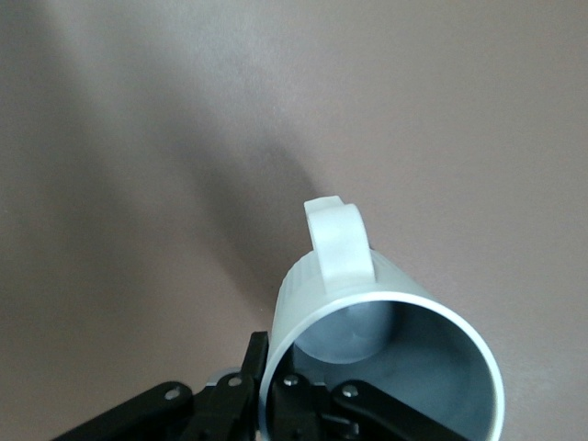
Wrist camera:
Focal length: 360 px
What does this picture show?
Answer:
A pale mug with a handle is tipped with its open end toward the camera, with black gripper fingers at its rim, against a plain greyish-brown surface.
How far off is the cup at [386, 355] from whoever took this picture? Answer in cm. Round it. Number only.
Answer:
19
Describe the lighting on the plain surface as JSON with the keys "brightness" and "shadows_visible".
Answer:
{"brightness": "dim", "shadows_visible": true}
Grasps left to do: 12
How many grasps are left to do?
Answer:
There are 12 grasps left to do.
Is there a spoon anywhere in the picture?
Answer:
No, there is no spoon in the picture.
